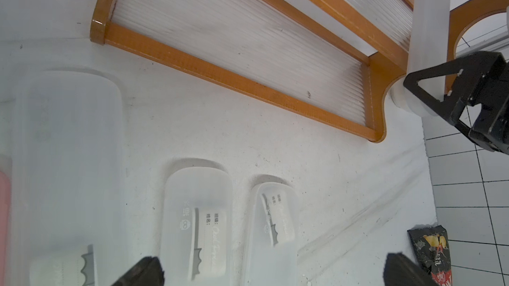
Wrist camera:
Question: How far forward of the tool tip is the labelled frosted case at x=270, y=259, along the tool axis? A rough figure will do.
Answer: 14 cm

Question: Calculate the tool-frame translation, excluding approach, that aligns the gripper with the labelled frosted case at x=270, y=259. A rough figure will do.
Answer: 1 cm right; 18 cm down

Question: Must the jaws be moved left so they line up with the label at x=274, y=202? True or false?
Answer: false

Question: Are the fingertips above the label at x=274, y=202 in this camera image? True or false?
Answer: false

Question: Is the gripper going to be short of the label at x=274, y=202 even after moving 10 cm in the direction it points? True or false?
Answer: true

